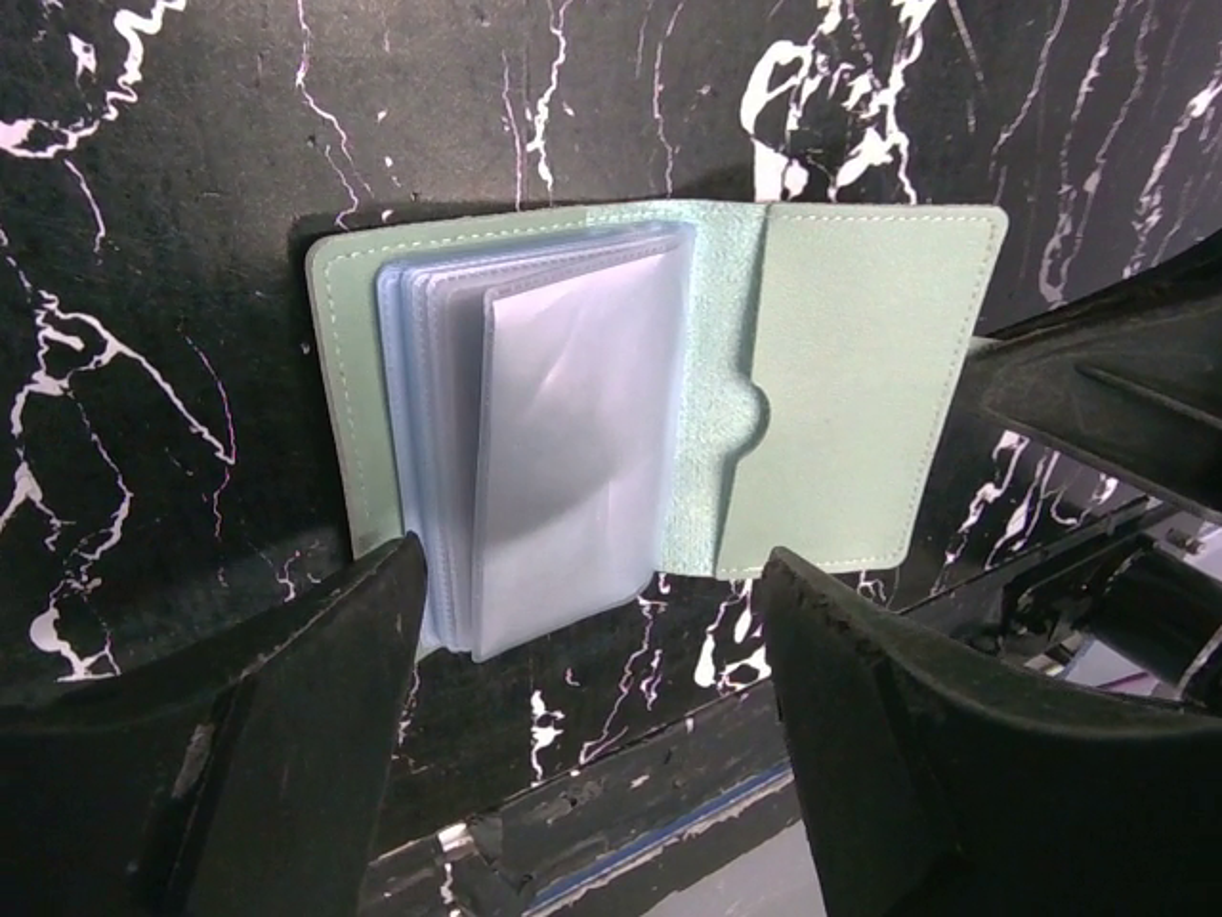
[INFO] the wallet near x=600, y=396 overall length (inches): 5.9
[INFO] real distance the wallet near x=600, y=396 to the pale green card holder near x=833, y=310 (inches): 2.4
